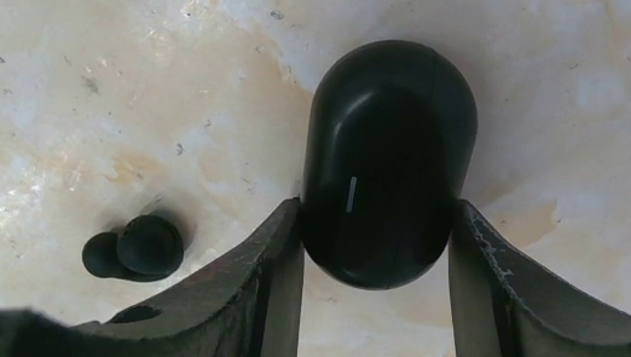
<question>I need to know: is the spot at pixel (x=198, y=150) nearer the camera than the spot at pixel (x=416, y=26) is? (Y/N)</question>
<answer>N</answer>
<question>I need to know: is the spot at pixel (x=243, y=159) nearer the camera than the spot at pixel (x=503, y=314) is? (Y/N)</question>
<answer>N</answer>
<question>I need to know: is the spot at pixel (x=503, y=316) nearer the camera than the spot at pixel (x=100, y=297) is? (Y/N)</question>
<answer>Y</answer>
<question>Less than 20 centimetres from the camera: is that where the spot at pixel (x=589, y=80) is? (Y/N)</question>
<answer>Y</answer>
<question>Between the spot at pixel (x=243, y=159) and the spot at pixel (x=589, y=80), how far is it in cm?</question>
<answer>Around 9.5 centimetres.</answer>
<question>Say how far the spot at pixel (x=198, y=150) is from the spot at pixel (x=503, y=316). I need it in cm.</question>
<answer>About 9.9 centimetres apart.</answer>
